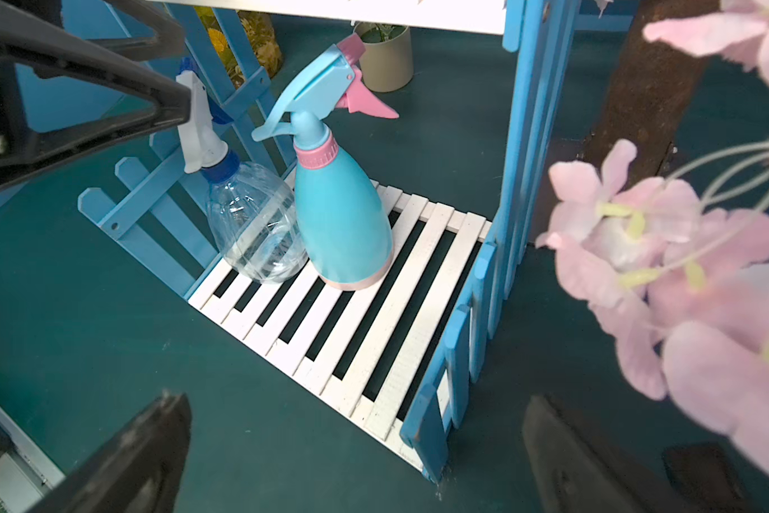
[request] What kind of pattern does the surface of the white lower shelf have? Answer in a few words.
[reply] Parallel slats with gaps
[request] Gripper needs to go left or right to reach the shelf rack at (525, 63)?
[reply] Right.
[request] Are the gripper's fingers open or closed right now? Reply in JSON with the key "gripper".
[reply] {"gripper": "open"}
[request] What is the separation between the fingertips and the teal bottle at (345, 221) in centimeters?
[reply] 22.1cm.
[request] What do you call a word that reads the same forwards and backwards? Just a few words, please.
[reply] A palindrome
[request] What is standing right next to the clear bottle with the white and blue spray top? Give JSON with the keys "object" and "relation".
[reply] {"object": "teal spray bottle with a pink trigger", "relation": "next to"}
